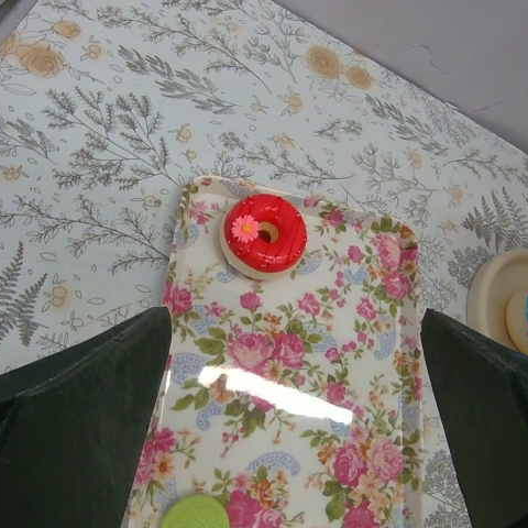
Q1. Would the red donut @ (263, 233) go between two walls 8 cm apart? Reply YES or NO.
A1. YES

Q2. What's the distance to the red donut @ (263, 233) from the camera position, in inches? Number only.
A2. 13.2

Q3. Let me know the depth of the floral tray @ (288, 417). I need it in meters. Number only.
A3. 0.322

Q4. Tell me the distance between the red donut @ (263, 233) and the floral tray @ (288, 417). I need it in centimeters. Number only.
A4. 14.0

